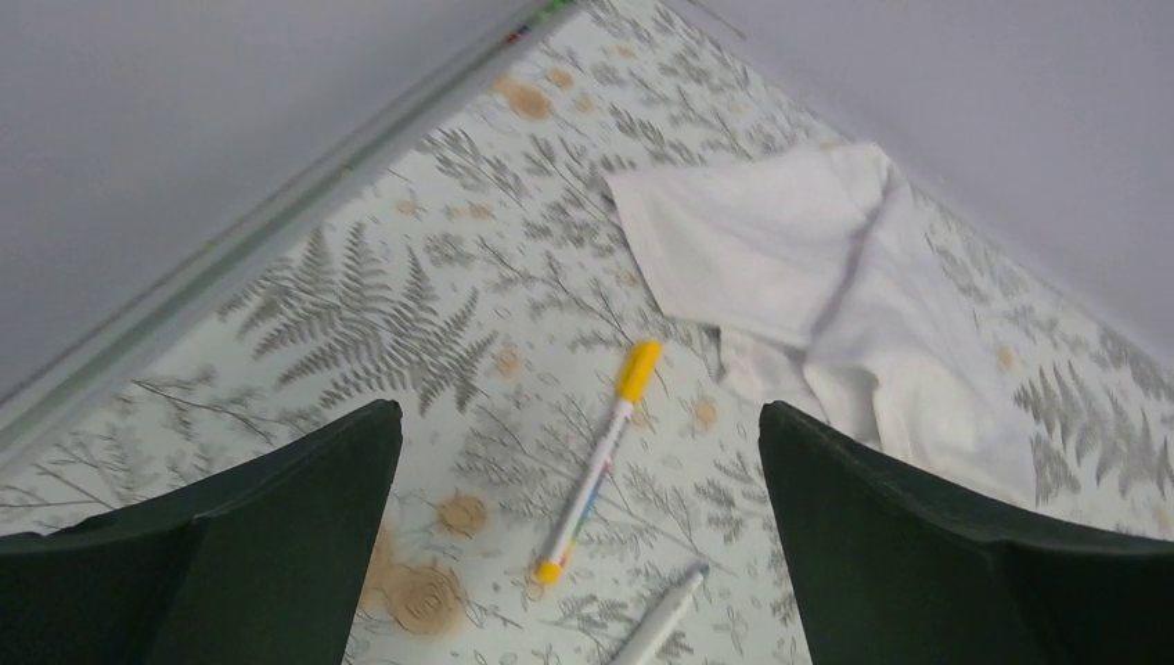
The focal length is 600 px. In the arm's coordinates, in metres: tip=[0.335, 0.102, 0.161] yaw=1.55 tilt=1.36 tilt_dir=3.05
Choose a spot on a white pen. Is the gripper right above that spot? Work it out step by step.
White pen: at (662, 619)
Spot straight below the gripper: (477, 522)
Offset right in the image ~ 0.093 m
Offset up in the image ~ -0.040 m
Image right, in the arm's axes = (cos(yaw), sin(yaw)) = (cos(1.55), sin(1.55)) = (0.021, 1.000)
Image up, in the arm's axes = (-sin(yaw), cos(yaw)) = (-1.000, 0.021)
Move = offset right * image right + offset up * image up = 0.093 * (0.021, 1.000) + (-0.040) * (-1.000, 0.021) = (0.042, 0.092) m
Target = tip + move = (0.335, 0.102) + (0.042, 0.092) = (0.377, 0.194) m
Distance to move = sqrt(0.042**2 + 0.092**2) = 0.101 m
Lined up (within 0.02 m)? 0.101 >= 0.02, so no
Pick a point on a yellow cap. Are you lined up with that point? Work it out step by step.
Yellow cap: at (645, 352)
Spot straight below the gripper: (477, 522)
Offset right in the image ~ 0.085 m
Offset up in the image ~ 0.097 m
Image right, in the arm's axes = (cos(yaw), sin(yaw)) = (cos(1.55), sin(1.55)) = (0.021, 1.000)
Image up, in the arm's axes = (-sin(yaw), cos(yaw)) = (-1.000, 0.021)
Move = offset right * image right + offset up * image up = 0.085 * (0.021, 1.000) + 0.097 * (-1.000, 0.021) = (-0.095, 0.087) m
Target = tip + move = (0.335, 0.102) + (-0.095, 0.087) = (0.240, 0.189) m
Distance to move = sqrt((-0.095)**2 + 0.087**2) = 0.129 m
Lined up (within 0.02 m)? 0.129 >= 0.02, so no
